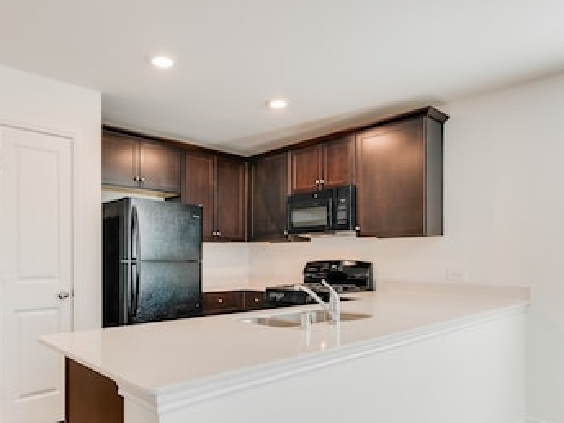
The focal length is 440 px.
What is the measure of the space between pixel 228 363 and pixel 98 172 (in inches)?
93.9

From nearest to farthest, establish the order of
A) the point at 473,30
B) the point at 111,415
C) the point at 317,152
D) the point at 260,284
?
the point at 111,415, the point at 473,30, the point at 317,152, the point at 260,284

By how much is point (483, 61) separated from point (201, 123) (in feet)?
7.44

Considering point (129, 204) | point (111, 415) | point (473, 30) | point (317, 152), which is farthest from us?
point (317, 152)

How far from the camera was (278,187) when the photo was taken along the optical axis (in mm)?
4471

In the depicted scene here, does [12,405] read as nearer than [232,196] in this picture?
Yes

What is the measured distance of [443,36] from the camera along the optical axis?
2.57m

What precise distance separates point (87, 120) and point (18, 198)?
0.75 meters

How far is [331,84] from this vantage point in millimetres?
3205

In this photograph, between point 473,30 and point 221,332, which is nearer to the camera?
point 221,332

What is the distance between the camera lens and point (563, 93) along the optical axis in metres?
3.11

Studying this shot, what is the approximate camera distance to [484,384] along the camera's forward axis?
99.2 inches

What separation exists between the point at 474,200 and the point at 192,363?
283 cm

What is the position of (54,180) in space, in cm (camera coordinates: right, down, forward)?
(-155, -20, 288)

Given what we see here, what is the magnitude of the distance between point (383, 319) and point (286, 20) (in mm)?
1560

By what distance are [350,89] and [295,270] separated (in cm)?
204

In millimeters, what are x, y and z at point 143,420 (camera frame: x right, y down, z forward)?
(-347, 521, 1019)

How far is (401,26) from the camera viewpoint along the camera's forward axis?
2.44 metres

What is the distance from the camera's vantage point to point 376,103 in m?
3.62

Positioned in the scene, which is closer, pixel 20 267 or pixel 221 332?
pixel 221 332

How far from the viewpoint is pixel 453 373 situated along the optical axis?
2.19 meters

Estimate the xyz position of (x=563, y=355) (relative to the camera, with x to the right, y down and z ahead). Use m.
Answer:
(1.83, 0.96, 2.97)

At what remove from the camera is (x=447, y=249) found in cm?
352
